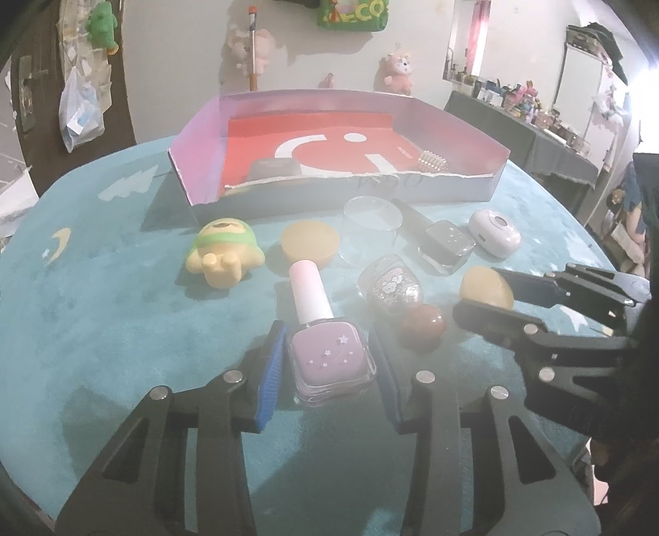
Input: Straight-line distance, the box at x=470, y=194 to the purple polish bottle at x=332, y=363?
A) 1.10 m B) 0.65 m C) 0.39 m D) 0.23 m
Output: D
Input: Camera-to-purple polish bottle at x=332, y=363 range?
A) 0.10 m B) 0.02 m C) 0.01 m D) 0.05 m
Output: A
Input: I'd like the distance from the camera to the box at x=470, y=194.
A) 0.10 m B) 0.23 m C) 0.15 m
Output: B
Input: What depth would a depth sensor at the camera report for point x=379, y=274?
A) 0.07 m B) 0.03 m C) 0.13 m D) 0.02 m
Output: C
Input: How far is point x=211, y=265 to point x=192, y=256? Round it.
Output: 0.02 m
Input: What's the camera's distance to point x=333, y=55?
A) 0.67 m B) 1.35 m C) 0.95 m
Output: C
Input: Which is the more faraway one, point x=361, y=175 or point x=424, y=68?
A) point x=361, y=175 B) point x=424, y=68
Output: B
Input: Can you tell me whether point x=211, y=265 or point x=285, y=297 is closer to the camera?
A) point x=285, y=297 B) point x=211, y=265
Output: B
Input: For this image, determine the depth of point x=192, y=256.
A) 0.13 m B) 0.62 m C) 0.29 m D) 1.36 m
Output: A
